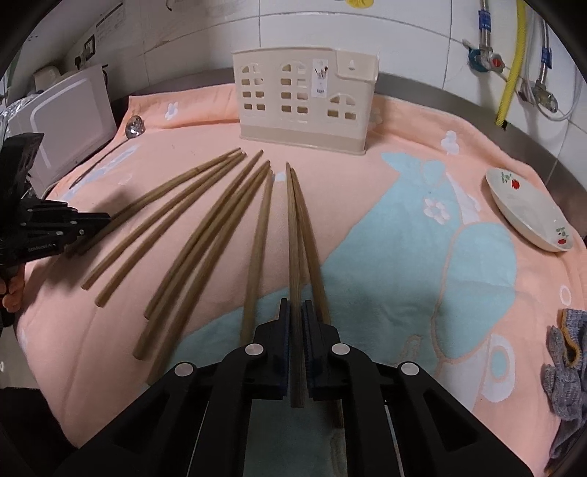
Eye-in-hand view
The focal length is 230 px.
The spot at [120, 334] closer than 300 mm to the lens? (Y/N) Y.
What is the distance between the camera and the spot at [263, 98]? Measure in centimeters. 25.3 cm.
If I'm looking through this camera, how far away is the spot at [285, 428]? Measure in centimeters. 8.8 cm.
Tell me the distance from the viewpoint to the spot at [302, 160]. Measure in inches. 10.2 in.
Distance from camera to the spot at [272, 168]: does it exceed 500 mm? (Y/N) N.
